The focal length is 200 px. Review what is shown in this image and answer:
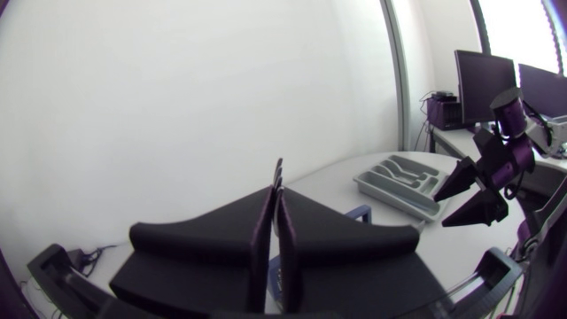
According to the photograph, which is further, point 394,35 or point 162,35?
point 394,35

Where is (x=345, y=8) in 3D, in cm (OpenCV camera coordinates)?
(39.4, -76.6, 89.2)

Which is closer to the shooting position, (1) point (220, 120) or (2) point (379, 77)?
(1) point (220, 120)

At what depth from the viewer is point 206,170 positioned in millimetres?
730

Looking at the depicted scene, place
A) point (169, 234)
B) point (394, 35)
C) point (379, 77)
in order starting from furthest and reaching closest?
point (379, 77) → point (394, 35) → point (169, 234)

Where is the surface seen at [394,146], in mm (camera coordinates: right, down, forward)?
(881, 16, 1296)

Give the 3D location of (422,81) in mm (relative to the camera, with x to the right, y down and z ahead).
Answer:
(1349, -582, 1416)

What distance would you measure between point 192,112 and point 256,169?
1.128 ft

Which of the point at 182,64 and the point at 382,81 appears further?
the point at 382,81

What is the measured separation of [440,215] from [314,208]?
25.81 inches

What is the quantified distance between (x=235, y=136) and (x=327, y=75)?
1.729 ft

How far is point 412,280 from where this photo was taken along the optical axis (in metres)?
0.028

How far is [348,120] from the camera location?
3.346 feet

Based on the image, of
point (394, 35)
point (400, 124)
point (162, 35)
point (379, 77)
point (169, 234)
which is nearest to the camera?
point (169, 234)

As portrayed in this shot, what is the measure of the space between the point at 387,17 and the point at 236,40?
0.756m

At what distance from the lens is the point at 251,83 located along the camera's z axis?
74.9cm

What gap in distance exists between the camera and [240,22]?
0.678m

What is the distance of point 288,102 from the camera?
2.743 feet

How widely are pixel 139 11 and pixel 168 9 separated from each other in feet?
0.389

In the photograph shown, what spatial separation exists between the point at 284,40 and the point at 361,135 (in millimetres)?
677

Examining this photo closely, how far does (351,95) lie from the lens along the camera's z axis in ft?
3.283

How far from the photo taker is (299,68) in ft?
2.728

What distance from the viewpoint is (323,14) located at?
0.838 meters
